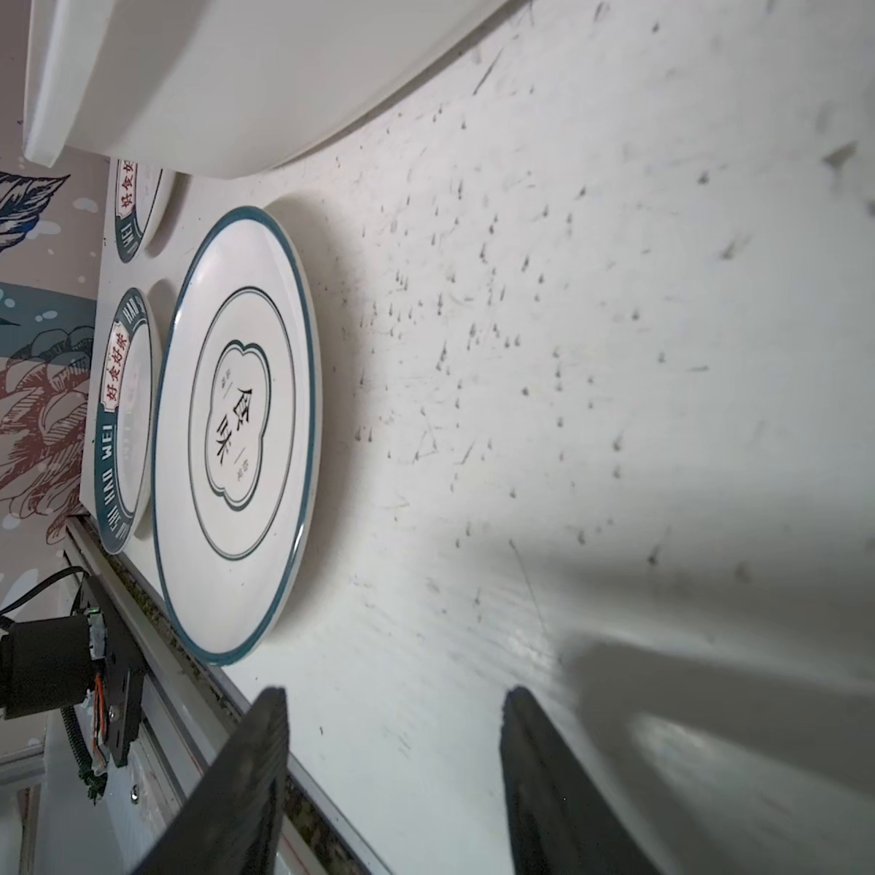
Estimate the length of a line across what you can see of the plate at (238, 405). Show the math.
True size ≈ 16.8 cm
Edge pixels: (229, 662), (244, 207)
Size in the image = sqrt((244 - 229)^2 + (662 - 207)^2) = 455 px
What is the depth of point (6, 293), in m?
0.599
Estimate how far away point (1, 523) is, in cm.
61.0
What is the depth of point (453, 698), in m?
0.127
